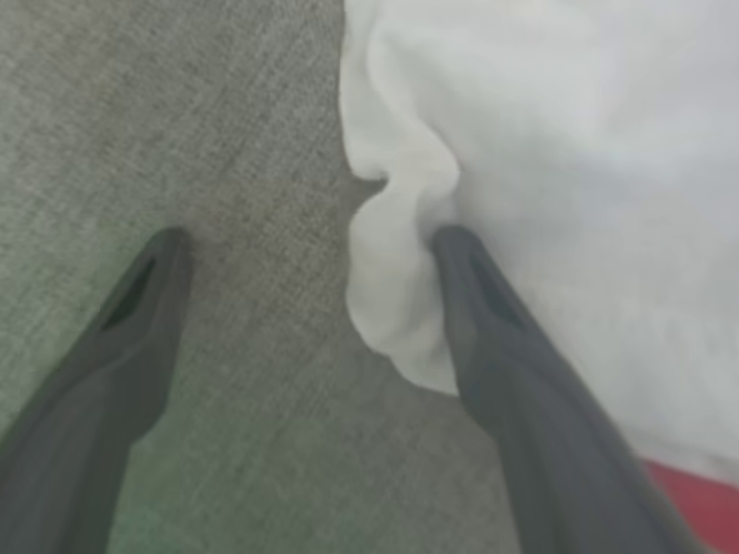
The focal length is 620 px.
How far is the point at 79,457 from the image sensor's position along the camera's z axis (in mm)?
68

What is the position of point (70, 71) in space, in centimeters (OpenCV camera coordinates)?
(-4.5, -3.1, 8.8)

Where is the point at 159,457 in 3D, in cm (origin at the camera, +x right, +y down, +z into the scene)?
(-3.1, 2.7, 9.4)

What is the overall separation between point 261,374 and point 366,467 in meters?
0.022

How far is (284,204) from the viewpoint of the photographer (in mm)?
94

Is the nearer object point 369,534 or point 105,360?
point 105,360

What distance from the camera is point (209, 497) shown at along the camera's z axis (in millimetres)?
95

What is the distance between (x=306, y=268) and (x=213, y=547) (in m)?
0.044

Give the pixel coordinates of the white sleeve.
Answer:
(729, 148)

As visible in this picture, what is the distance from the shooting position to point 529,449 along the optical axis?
74mm

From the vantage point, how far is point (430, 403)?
0.325ft

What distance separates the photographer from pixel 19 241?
0.089 metres

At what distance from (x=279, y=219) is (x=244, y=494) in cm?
4.2

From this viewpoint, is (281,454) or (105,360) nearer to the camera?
(105,360)

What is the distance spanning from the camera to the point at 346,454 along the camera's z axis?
98mm

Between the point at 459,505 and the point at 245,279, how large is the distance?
0.049 metres

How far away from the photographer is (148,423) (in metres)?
0.085

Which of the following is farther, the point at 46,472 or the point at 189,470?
the point at 189,470
